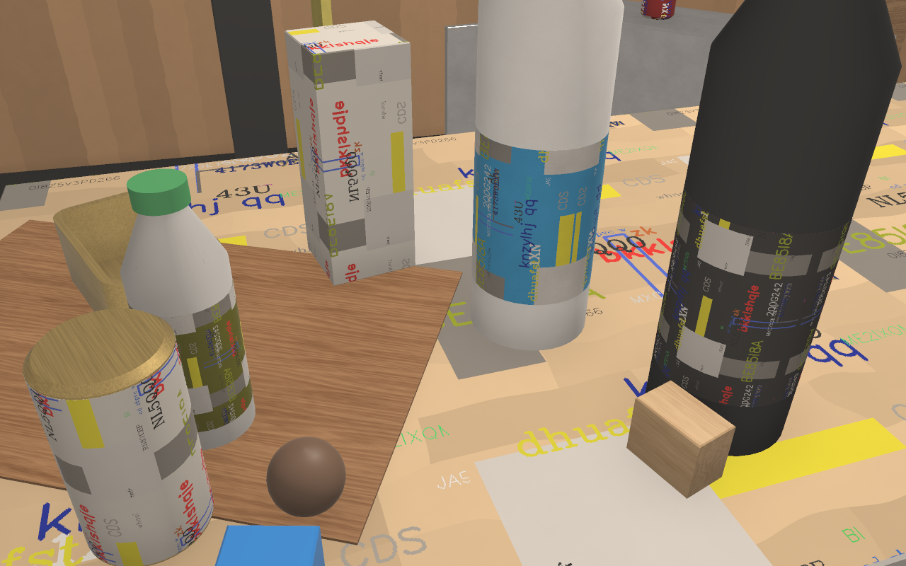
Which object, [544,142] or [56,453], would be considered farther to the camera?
[544,142]

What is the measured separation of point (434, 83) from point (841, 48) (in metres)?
2.98

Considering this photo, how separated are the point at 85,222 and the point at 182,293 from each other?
0.27 meters

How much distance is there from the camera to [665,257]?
26.23 inches

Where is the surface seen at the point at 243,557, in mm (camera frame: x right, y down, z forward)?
(-96, 126, 351)

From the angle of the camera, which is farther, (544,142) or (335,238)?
(335,238)

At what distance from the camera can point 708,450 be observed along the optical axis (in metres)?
0.42

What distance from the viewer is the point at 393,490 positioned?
44.3 cm

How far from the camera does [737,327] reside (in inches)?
16.50

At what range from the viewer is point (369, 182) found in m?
0.59

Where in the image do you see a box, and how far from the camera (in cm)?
[354, 146], 56.7 cm

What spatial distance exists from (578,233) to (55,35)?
2853 mm

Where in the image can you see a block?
(679, 438)

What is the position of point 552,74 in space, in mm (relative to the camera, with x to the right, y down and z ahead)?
(58, -121, 445)

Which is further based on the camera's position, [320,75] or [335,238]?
[335,238]

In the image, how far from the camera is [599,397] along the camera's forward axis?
20.15 inches

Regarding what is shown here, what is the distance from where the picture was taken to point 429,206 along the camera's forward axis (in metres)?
0.74

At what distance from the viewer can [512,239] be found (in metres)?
0.51

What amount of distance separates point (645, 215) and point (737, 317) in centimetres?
32.9
